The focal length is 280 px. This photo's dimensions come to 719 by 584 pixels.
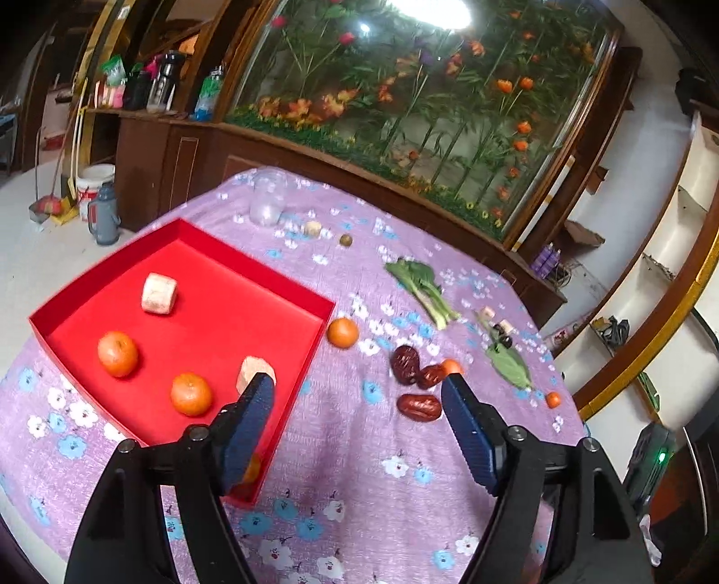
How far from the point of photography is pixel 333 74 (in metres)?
1.005

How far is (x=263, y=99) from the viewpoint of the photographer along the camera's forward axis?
1078mm

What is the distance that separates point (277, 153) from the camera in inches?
46.71

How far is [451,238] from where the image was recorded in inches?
57.44

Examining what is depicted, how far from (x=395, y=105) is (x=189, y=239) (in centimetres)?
127.0

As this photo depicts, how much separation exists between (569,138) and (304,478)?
74.14 inches

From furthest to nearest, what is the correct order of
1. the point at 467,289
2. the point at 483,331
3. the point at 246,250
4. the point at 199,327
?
the point at 467,289
the point at 483,331
the point at 246,250
the point at 199,327

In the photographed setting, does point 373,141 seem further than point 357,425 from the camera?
Yes

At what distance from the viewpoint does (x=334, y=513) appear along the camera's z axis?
0.546 ft

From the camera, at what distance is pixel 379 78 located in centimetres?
100.9

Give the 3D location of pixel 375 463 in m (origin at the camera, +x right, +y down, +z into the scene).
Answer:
(0.015, 0.144, 0.217)

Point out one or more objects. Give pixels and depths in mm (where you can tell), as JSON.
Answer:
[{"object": "small orange", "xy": [452, 366], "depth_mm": 335}, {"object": "clear plastic cup", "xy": [268, 202]}, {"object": "red tray", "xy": [252, 270], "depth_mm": 308}]

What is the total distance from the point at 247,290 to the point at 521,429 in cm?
30.0

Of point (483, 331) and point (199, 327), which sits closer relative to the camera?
point (199, 327)

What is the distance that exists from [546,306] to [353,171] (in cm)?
146.4

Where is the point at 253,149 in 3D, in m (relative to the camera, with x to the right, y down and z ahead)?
(-0.527, -0.772, 1.164)

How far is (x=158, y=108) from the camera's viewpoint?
909 millimetres

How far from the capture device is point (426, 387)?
0.308 m
